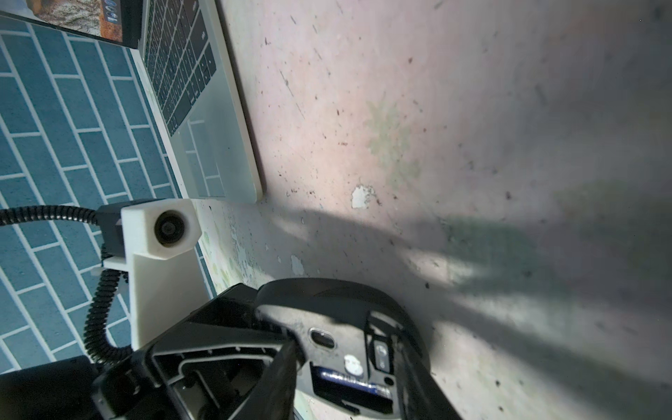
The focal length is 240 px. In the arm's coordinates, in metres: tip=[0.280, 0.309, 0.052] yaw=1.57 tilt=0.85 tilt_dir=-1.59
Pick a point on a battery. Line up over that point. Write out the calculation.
Battery: at (349, 382)
Going straight down, the gripper lands at: (358, 336)
Offset right in the image ≈ -0.002 m
Offset up in the image ≈ -0.028 m
Image right, in the arm's axes = (cos(yaw), sin(yaw)) = (cos(1.57), sin(1.57)) = (0.001, 1.000)
Image up, in the arm's axes = (-sin(yaw), cos(yaw)) = (-1.000, 0.001)
Move = offset right · image right + offset up · image up = -0.002 · (0.001, 1.000) + (-0.028) · (-1.000, 0.001) = (0.028, -0.002) m
New position = tip + move = (0.280, 0.309) + (0.028, -0.002) = (0.308, 0.307) m
Length of the move = √(0.028² + (-0.002)²) = 0.028 m
Lined up to begin with (within 0.02 m)? 0.028 ≥ 0.02, so no
